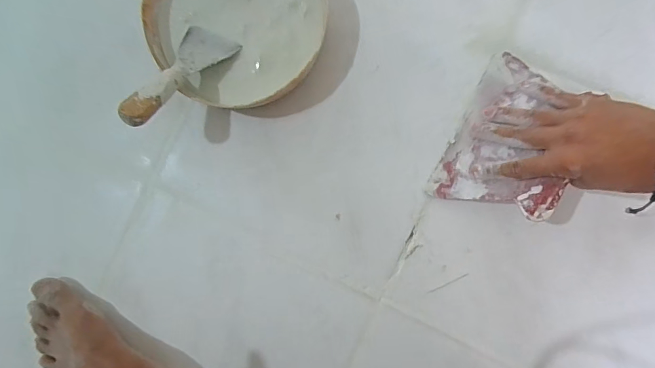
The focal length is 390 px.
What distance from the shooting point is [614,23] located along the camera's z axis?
16.36 inches

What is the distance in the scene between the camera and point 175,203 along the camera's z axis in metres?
0.464

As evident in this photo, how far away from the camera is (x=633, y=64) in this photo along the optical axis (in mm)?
412

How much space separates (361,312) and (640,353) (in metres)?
0.288

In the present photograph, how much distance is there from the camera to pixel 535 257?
1.361ft

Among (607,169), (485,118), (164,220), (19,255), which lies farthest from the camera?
(19,255)

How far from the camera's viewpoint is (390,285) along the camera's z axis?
43.1 cm

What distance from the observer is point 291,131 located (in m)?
0.442

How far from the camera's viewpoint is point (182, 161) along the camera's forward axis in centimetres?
46.1

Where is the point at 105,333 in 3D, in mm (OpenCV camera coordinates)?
(-251, 169, 436)

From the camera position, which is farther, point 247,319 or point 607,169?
point 247,319

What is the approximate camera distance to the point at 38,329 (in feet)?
1.474

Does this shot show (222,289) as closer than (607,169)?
No

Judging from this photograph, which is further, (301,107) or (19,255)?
(19,255)

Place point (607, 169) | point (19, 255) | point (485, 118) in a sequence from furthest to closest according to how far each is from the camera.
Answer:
point (19, 255)
point (485, 118)
point (607, 169)

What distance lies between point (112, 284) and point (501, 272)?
0.456m

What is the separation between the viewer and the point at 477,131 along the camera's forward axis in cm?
40.4

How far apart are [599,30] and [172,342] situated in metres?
0.594

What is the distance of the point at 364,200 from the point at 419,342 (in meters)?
0.168

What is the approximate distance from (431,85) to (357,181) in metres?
0.135

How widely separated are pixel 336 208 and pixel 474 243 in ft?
0.509

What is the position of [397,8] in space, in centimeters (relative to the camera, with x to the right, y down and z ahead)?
(7.9, -19.8, 43.6)

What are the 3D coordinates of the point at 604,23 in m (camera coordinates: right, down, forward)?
(0.299, -0.174, 0.416)
